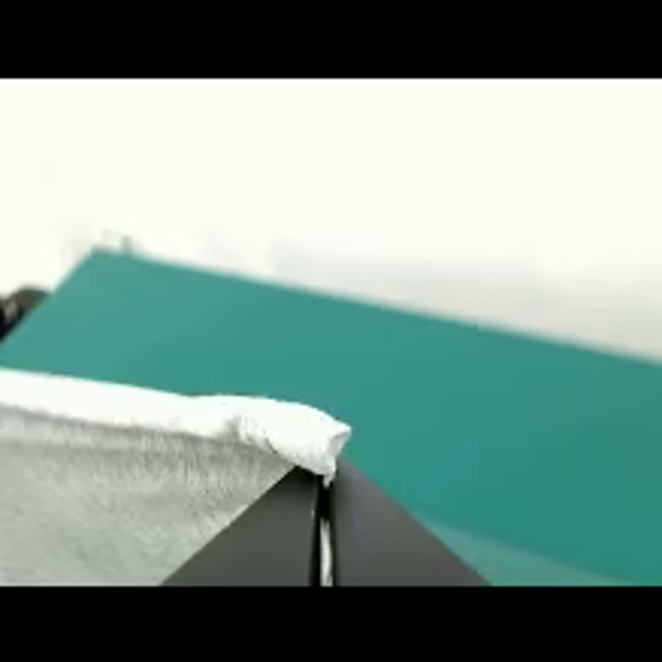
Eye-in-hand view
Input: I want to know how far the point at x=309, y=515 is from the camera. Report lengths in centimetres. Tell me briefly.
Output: Approximately 13 cm.
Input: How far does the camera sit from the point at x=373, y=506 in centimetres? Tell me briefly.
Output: Its depth is about 14 cm.
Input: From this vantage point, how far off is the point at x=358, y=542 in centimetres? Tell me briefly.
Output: About 12 cm from the camera.
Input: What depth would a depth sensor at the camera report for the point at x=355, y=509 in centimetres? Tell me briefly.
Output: Roughly 13 cm from the viewpoint.
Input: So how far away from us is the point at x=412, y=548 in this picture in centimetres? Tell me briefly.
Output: Around 12 cm.
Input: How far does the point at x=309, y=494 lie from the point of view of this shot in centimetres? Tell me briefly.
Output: That's 14 cm.
